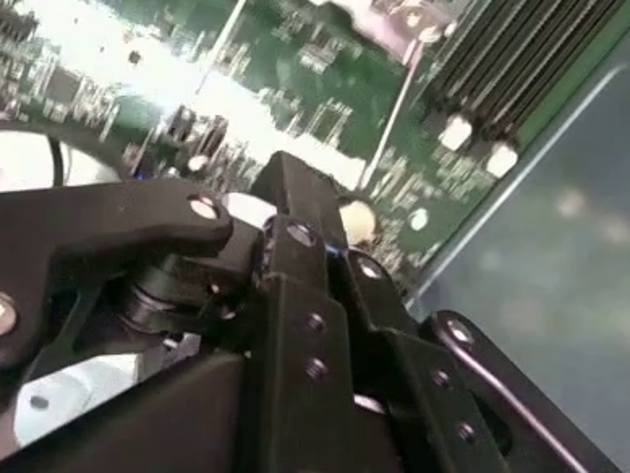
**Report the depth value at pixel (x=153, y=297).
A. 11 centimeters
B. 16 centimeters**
A

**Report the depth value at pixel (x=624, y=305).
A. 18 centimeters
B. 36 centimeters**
A

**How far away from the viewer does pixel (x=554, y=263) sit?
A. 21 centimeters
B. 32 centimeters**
A

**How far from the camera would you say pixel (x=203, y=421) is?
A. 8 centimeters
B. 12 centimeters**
A

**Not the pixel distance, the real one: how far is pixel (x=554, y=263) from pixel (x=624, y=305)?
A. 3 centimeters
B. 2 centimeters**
A

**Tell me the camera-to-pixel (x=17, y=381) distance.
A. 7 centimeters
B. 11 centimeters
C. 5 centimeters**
A

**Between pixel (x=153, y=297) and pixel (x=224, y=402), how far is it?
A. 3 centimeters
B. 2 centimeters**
A

